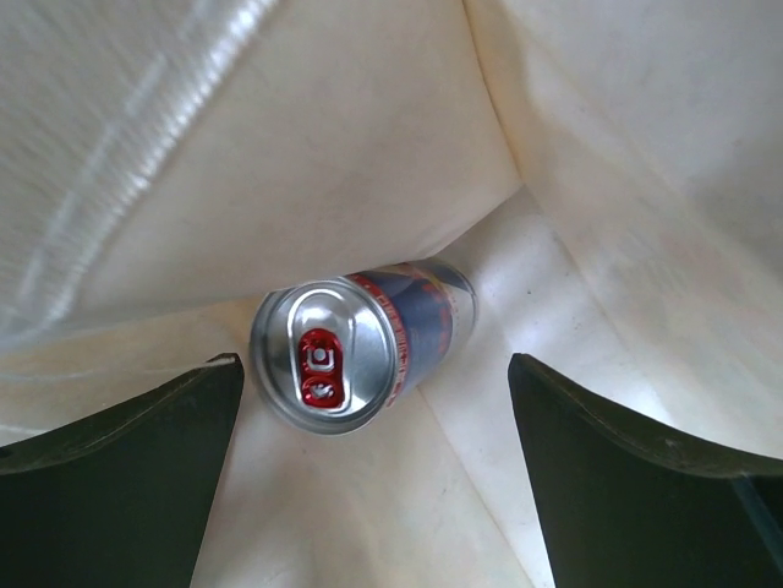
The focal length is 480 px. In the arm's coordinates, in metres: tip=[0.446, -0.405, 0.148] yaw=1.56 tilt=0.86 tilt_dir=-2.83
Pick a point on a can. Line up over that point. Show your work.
Can: at (338, 343)
Where the gripper would land: (374, 360)
Error right in the picture ~ -0.010 m
Error up in the picture ~ 0.006 m
Picture right, in the arm's axes = (cos(yaw), sin(yaw)) = (cos(1.56), sin(1.56)) = (0.011, 1.000)
Picture up, in the arm's axes = (-sin(yaw), cos(yaw)) = (-1.000, 0.011)
Move = error right * picture right + error up * picture up = -0.010 * (0.011, 1.000) + 0.006 * (-1.000, 0.011) = (-0.006, -0.010) m
Goal = tip + move = (0.446, -0.405) + (-0.006, -0.010) = (0.440, -0.415) m
Length of the move = sqrt((-0.006)**2 + (-0.010)**2) = 0.012 m
Already lined up (within 0.02 m)? 0.012 < 0.02, so yes
